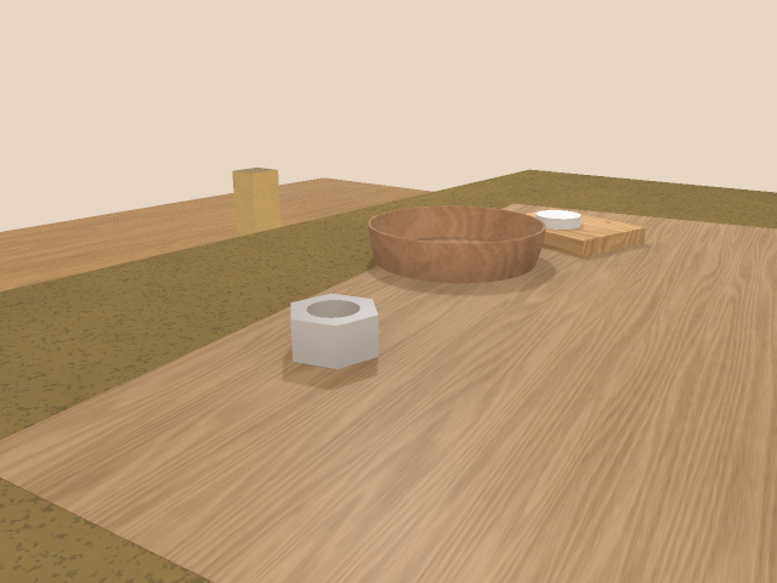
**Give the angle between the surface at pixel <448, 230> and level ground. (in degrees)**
75°.

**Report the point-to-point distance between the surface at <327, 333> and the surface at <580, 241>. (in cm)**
24.4 centimetres.

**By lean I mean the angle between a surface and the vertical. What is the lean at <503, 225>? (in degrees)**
10°.

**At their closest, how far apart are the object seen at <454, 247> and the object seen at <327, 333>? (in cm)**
9.4 centimetres.

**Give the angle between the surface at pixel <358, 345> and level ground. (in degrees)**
90°.

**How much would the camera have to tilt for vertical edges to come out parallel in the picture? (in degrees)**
18°.

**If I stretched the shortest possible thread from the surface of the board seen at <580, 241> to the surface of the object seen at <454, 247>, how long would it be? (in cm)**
1.7 centimetres.

